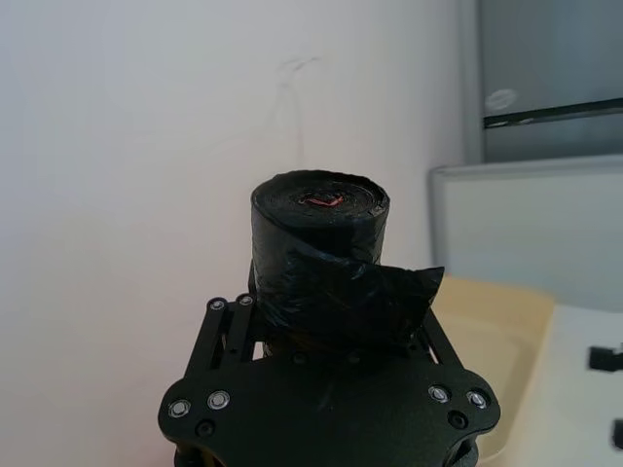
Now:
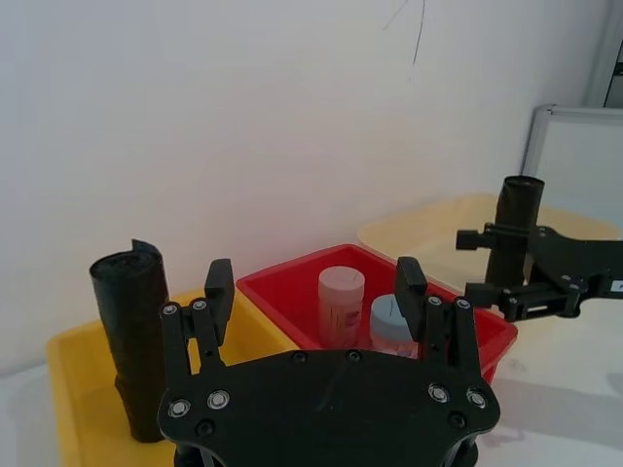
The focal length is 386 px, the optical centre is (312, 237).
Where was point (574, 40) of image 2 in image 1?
[444, 106]
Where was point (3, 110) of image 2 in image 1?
out of view
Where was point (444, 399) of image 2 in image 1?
on the gripper
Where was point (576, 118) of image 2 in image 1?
[468, 177]
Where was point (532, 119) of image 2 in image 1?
[429, 183]
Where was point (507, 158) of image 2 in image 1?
[417, 226]
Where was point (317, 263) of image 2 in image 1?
hidden
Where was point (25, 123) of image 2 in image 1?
out of view
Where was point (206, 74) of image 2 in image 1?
[34, 250]
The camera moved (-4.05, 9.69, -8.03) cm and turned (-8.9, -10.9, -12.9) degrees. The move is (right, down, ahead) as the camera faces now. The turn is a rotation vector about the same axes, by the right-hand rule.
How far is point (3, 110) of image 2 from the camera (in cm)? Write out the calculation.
Same point in image 1: out of view, so can't triangulate
Estimated depth ≈ 33.5 cm
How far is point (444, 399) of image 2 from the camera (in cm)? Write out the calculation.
Same point in image 1: it moves with the camera, so can't triangulate
Estimated depth ≈ 10.1 cm
